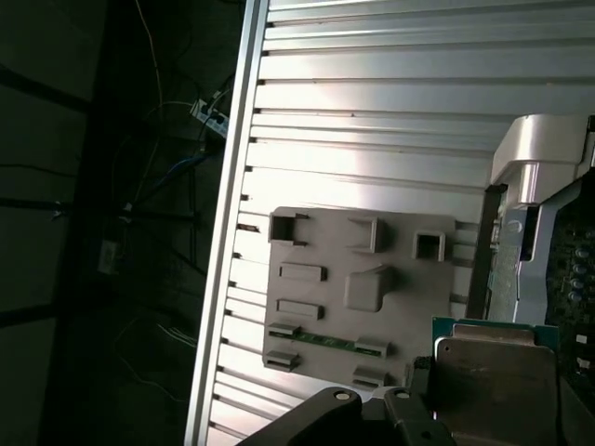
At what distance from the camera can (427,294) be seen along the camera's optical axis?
13.02 inches

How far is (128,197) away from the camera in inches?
54.79

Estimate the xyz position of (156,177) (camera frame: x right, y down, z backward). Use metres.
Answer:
(-0.506, -0.193, -1.337)

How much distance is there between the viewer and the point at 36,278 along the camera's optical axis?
4.599ft

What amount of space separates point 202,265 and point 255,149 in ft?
3.000

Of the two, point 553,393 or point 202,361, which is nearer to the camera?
point 553,393

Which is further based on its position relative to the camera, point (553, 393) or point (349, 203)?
point (349, 203)

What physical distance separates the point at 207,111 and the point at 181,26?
0.382 m

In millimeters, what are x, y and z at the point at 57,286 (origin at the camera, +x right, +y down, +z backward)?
(-964, 229, -1475)

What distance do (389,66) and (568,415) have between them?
13.20 inches

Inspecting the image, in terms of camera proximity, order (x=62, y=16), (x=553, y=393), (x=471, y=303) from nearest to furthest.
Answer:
(x=553, y=393) < (x=471, y=303) < (x=62, y=16)

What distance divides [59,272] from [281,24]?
147.4cm

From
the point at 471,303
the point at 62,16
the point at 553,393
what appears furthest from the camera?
the point at 62,16

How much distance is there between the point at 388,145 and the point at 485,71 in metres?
0.105

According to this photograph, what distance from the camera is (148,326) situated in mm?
1342

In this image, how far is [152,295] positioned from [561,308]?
1298 millimetres

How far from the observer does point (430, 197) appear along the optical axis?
33.6 centimetres

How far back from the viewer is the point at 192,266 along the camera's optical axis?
1279 millimetres

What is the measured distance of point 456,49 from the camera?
1.104 ft

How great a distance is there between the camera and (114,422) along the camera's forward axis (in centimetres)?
137.9

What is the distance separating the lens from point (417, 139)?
34.4 cm

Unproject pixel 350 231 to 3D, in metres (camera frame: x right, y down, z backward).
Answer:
(0.053, 0.002, -0.357)

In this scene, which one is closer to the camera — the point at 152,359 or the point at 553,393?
the point at 553,393
